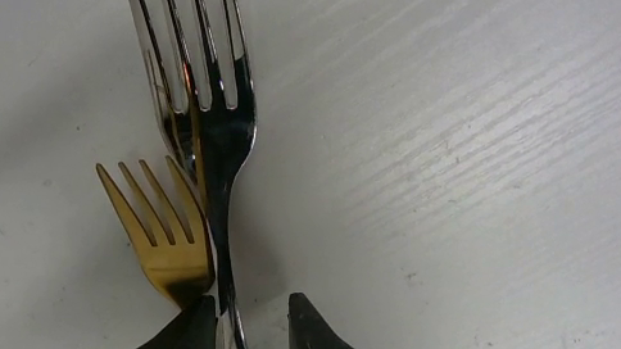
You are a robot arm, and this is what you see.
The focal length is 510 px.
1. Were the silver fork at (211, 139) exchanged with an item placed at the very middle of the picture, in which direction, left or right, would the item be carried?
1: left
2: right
1: left
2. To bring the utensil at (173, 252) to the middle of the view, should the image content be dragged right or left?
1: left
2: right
2: right
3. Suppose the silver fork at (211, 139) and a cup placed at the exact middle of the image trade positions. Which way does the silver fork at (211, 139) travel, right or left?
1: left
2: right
2: right
